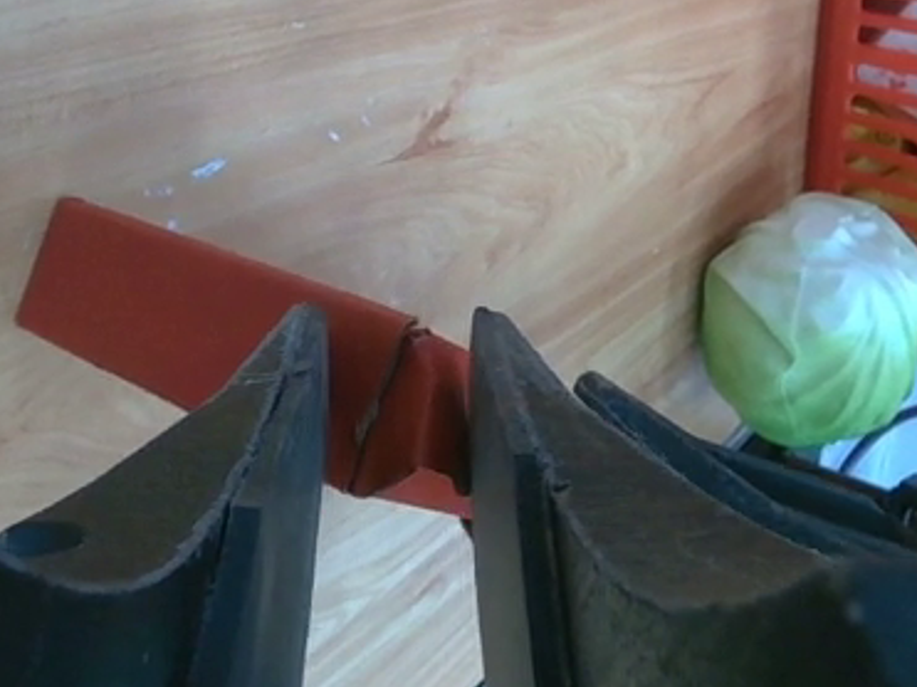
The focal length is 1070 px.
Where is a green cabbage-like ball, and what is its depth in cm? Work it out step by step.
Position in the image: (816, 317)
Edge pixels: (724, 398), (915, 245)
Span in pixels = sqrt((915 - 724)^2 + (398 - 245)^2) = 245 px
Real span: about 9.4 cm
Depth = focal length * real span / span in pixels = 1070 * 9.4 / 245 = 41.1 cm
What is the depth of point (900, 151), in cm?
48.6
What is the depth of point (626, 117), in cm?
36.0
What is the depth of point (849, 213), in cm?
42.0
